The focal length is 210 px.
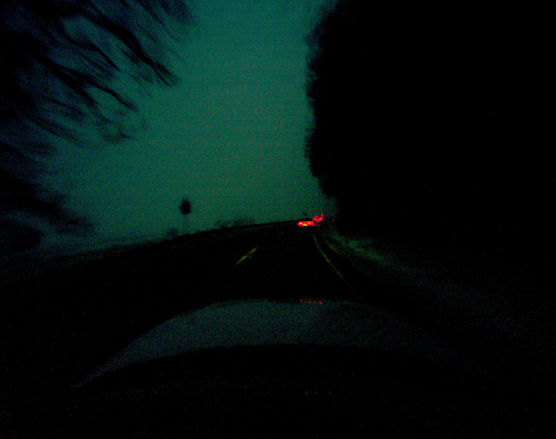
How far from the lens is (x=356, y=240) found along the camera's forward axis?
1388 cm

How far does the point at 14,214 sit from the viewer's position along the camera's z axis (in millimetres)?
11587

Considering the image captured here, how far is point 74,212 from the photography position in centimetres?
961

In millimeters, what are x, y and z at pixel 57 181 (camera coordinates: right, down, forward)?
(-8110, -1327, 7514)

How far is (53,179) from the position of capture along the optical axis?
741 centimetres

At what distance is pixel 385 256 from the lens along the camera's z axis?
848 centimetres

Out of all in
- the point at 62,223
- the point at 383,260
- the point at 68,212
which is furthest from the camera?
the point at 62,223

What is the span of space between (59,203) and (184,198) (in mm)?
5434

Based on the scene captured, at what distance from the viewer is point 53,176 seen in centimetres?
732

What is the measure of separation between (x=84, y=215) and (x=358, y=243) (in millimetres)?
15918

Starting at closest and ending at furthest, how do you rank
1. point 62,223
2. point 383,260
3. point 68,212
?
point 383,260 → point 68,212 → point 62,223

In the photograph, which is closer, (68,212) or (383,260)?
(383,260)

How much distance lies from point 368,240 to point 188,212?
11334mm

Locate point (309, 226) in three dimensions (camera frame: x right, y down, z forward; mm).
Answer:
(3914, 1169, 29795)

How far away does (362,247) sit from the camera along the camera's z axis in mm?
11457

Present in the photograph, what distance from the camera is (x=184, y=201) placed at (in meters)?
13.0

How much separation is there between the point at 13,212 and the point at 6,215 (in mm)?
1101

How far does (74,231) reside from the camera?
10.2 metres

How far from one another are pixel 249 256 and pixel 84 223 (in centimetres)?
933

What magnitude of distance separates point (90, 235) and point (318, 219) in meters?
35.6

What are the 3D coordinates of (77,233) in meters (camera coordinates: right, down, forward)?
(-11.75, 0.86, 11.98)

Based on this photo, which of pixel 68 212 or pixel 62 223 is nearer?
pixel 68 212
